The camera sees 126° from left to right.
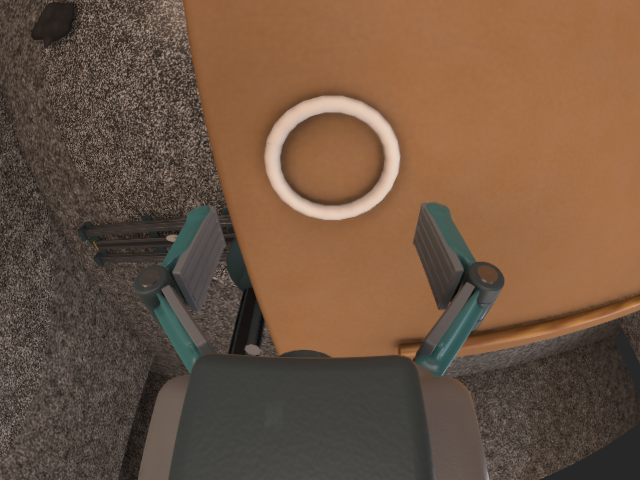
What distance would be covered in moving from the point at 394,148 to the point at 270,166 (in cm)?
9.0

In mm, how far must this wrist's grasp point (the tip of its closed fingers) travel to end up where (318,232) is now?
123

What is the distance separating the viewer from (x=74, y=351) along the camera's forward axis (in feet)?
4.170

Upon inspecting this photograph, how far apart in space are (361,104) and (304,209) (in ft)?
0.305

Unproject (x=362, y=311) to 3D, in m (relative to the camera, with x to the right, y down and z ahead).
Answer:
(0.050, 0.084, 0.332)

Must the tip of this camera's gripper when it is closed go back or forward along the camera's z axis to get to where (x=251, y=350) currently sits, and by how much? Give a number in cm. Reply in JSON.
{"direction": "back", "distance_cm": 9.7}

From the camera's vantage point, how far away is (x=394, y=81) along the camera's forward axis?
0.569 feet

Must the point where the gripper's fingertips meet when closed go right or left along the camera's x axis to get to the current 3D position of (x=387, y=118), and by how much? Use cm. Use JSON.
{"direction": "right", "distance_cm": 4.9}

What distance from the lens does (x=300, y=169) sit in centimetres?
22.0

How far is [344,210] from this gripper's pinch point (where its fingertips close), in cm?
9.8

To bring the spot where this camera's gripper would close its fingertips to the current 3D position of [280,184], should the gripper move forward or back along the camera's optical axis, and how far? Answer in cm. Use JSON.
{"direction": "forward", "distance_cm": 8.0}

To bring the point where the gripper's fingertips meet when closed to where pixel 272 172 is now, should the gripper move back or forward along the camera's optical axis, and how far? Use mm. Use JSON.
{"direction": "forward", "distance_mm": 73}

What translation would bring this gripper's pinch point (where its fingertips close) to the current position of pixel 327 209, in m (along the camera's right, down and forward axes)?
(0.007, -0.017, 0.096)

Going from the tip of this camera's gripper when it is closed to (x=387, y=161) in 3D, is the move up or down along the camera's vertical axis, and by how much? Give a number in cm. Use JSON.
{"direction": "up", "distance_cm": 5.0}

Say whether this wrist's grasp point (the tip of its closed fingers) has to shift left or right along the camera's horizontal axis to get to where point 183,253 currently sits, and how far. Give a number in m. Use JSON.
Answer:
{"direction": "left", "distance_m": 0.052}

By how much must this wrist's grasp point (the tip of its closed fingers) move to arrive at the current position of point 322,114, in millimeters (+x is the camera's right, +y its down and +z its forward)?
(3, -81, 55)

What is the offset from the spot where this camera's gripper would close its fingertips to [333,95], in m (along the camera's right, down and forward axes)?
(0.010, -0.091, 0.046)

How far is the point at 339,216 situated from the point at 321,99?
0.309ft

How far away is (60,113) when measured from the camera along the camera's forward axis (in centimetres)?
84.2

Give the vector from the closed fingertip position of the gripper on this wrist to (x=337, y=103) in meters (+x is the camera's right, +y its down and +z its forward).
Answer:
(0.012, -0.082, 0.039)
